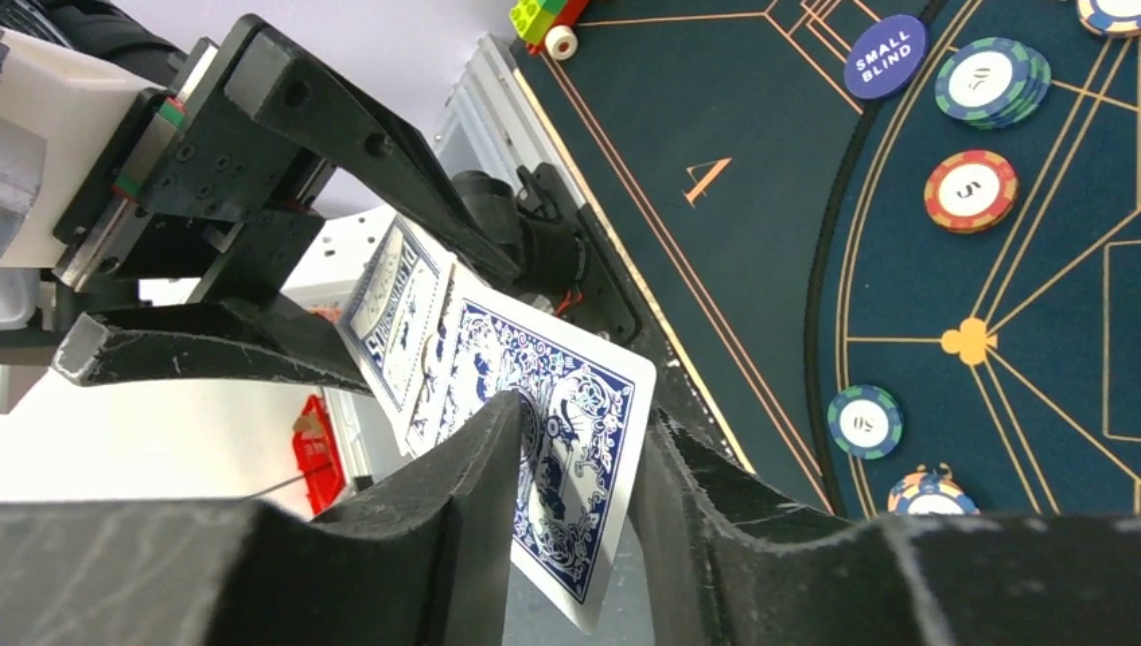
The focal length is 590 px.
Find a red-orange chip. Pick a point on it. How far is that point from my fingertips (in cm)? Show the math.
Where the fingertips would meet: at (573, 434), depth ≈ 14.8 cm
Red-orange chip: at (972, 182), depth ≈ 29.3 cm
Forward = object depth - fingertip depth = 29.3 - 14.8 = 14.5 cm
Right of the fingertips ≈ 20.0 cm
Down from the fingertips ≈ -10.1 cm
Total distance = √(forward² + right² + down²) = √(14.5² + 20.0² + (-10.1)²) = 26.7 cm
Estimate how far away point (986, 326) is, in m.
0.298
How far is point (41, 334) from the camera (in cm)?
37.2
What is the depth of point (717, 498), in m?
0.080
